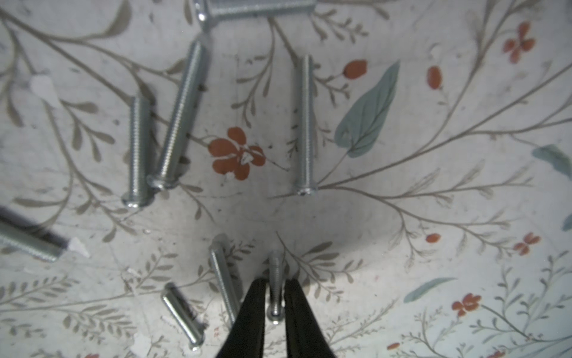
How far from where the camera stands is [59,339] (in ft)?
0.301

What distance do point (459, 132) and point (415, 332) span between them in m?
0.121

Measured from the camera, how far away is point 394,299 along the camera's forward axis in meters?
0.115

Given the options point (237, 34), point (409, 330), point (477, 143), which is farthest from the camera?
point (409, 330)

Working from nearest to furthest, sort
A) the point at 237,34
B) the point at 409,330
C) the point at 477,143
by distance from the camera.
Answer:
the point at 237,34, the point at 477,143, the point at 409,330

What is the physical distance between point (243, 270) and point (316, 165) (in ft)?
0.182

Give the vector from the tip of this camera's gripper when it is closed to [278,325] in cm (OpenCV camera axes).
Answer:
(0.0, 2.6, 1.4)

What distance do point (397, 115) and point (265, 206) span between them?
62 mm

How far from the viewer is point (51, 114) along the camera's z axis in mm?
62

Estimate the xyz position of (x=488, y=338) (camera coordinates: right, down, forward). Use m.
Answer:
(0.151, 0.109, 0.144)

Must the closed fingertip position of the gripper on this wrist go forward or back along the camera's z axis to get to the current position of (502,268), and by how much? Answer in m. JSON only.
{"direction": "forward", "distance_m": 0.023}

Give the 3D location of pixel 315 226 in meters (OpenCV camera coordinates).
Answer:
(0.017, 0.021, 0.090)

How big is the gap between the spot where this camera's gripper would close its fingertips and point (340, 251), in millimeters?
34

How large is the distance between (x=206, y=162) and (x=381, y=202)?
0.250 feet

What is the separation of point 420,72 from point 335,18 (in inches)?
1.45

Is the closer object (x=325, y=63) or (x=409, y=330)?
(x=325, y=63)

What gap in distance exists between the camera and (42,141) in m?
0.064

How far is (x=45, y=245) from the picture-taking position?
0.074 meters

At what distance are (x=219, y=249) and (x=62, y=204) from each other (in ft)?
0.188

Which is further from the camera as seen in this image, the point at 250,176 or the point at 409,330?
the point at 409,330

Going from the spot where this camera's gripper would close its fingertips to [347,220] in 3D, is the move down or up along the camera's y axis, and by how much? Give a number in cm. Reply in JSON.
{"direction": "up", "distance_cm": 3.1}

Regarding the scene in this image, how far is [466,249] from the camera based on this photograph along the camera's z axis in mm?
109

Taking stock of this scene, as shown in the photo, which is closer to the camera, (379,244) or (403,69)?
(403,69)

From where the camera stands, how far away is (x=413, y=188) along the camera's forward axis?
0.295 ft

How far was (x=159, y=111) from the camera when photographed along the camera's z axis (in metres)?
0.065

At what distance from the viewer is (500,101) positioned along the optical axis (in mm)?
81

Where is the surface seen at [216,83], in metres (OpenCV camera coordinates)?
(-0.020, -0.028, 0.065)
